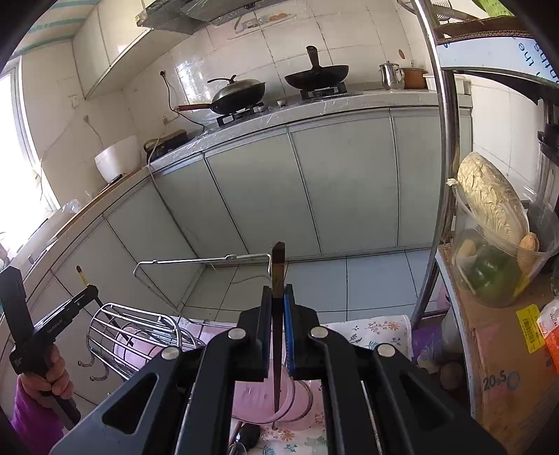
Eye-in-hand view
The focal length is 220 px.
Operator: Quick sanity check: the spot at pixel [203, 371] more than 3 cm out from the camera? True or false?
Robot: true
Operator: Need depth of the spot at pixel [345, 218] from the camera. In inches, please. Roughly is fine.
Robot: 37 in
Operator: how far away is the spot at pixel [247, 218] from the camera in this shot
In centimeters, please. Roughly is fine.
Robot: 104 cm
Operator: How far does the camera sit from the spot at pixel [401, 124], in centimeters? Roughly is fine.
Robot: 61 cm
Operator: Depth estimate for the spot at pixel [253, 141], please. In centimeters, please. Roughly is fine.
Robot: 79 cm
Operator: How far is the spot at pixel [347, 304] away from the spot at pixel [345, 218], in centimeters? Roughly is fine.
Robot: 38 cm
